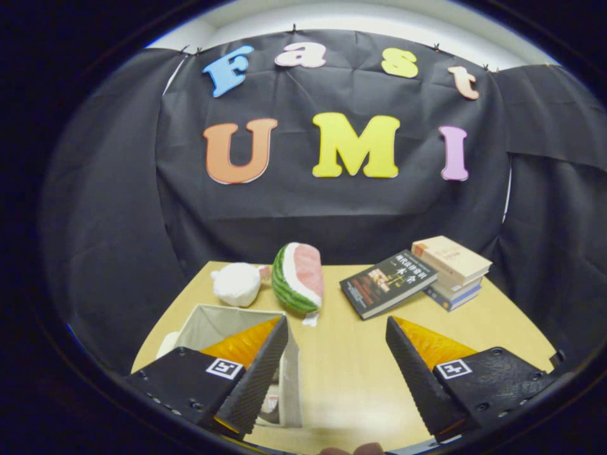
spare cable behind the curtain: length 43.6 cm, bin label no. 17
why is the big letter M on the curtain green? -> It isn't green, the M is yellow.
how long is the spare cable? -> The spare cable is 43.6 cm long.
The beige-covered volume at 453,271 is how far from the camera? Reply in plain English. -> I'd estimate 0.460 meters.
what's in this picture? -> A fisheye view of a light wooden table with books, a watermelon-slice plush, a white plush and an open fabric bin, with two gripper fingers in front and a black curtain with colourful letters behind.
the depth at the pale wooden table at 345,372? Reply in plain English. -> I'd say 0.321 meters.
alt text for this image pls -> Gripper camera view of a tabletop with plush toys, books and a bin in front of a black curtain reading "Fast UMI".
